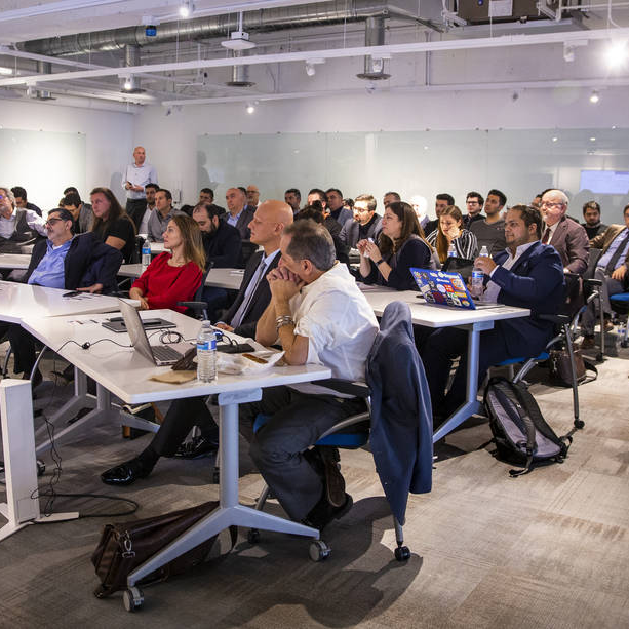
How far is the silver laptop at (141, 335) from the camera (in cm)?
327.1
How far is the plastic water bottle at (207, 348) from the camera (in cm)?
278.1
